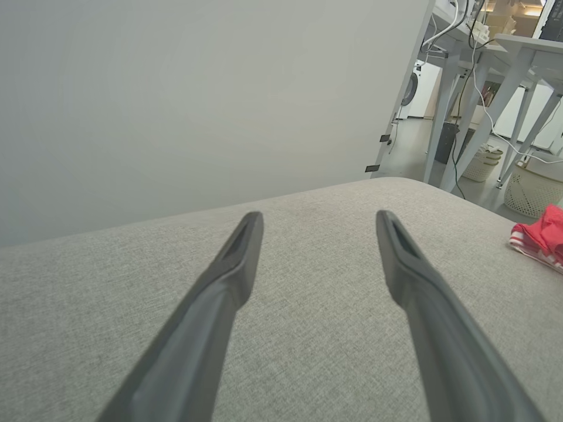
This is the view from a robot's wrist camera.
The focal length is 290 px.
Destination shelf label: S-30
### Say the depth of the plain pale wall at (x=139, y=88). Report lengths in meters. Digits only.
0.414

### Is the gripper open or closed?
The gripper is open.

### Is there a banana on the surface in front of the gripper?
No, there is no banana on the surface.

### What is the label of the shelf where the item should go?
The item should go to the shelf labelled S-30.

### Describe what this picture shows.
Two grey gripper fingers reach over a light grey-beige fabric-like surface beside a pale panel or wall, with a red cloth at the right edge and white table legs, cables and baskets in the background.

